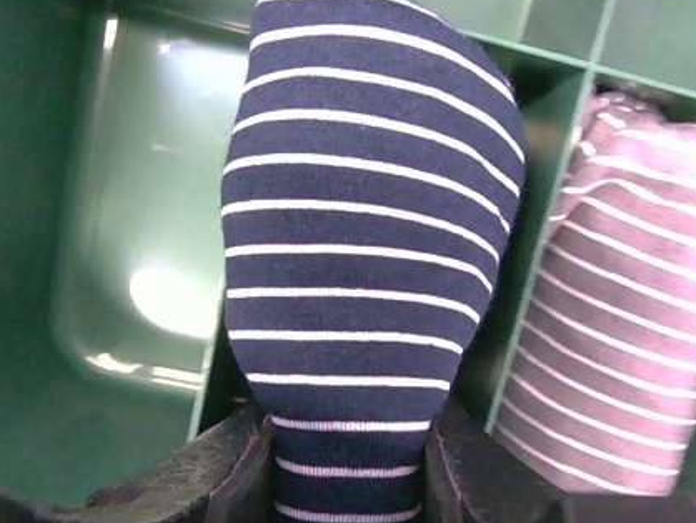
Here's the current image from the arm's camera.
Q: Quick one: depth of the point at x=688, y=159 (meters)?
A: 0.129 m
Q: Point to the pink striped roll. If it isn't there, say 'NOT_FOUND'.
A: x=653, y=300
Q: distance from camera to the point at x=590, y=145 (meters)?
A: 0.133 m
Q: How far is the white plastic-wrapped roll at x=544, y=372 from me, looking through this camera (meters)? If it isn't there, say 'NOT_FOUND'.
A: NOT_FOUND
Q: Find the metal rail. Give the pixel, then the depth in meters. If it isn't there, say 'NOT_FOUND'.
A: NOT_FOUND
